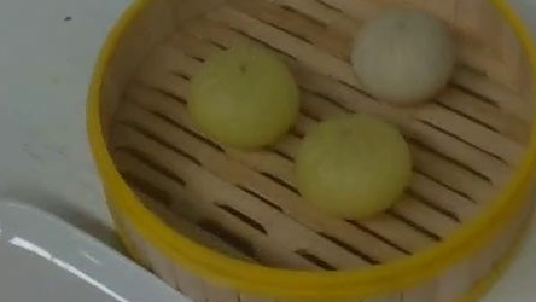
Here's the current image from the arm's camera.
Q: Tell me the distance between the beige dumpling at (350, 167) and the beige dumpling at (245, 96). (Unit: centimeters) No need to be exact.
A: 7 centimetres
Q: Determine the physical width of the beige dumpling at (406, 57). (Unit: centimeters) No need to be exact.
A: 5 centimetres
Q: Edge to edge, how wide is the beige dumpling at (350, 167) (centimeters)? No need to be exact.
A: 5 centimetres
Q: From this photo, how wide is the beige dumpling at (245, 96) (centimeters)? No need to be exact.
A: 5 centimetres
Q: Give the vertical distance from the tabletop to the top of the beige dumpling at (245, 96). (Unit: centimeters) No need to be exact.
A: 6 centimetres
